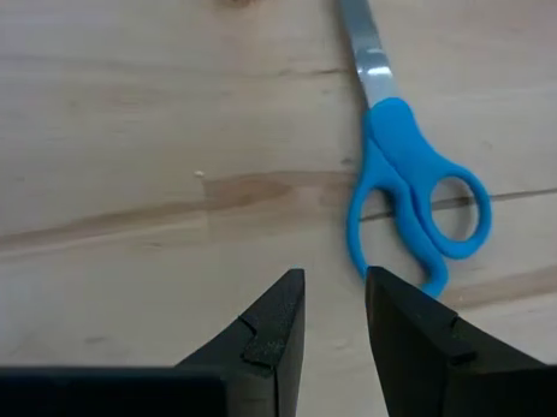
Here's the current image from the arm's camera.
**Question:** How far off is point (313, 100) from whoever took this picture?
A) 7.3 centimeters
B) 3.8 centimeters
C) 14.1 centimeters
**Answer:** C

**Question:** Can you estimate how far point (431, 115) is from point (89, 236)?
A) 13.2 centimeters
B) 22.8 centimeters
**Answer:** A

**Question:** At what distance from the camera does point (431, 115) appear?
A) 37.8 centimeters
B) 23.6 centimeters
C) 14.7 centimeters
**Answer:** C

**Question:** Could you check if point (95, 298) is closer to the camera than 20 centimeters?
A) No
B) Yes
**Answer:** B

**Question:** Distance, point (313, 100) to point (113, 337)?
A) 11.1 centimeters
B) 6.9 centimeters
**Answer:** A

